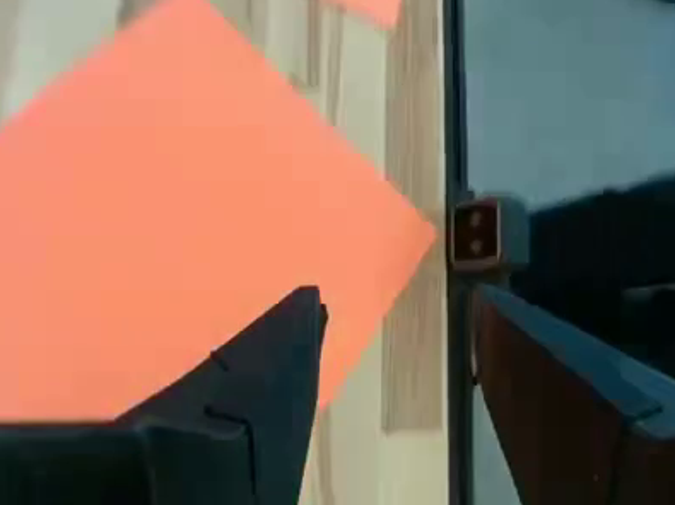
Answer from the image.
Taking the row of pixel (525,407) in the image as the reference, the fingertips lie above it.
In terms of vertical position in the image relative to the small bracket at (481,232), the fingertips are further down.
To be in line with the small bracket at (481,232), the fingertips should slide 74mm to the right.
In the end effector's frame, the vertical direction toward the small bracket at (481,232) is down.
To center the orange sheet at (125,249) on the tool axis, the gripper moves 133mm to the left and 62mm down.
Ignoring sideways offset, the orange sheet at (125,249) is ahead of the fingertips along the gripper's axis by 178mm.
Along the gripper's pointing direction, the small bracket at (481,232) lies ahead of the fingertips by 243mm.
